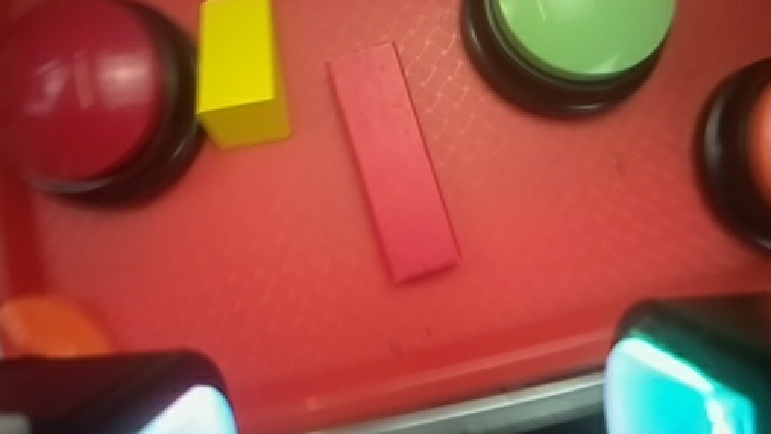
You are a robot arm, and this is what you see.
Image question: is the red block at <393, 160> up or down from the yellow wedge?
down
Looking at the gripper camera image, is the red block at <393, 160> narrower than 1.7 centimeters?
no
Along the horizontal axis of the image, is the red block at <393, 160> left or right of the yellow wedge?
right
